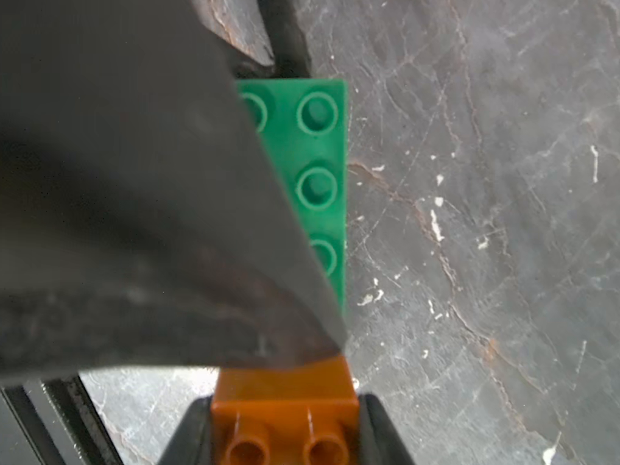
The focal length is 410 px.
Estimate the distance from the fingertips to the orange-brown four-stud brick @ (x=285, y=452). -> about 0.5 in
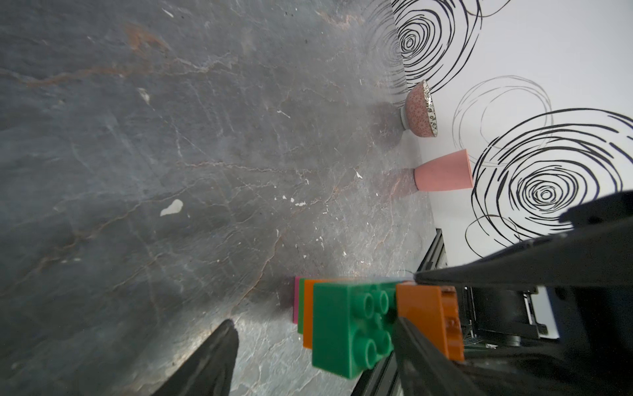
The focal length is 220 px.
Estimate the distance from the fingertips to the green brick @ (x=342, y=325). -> about 0.5 in
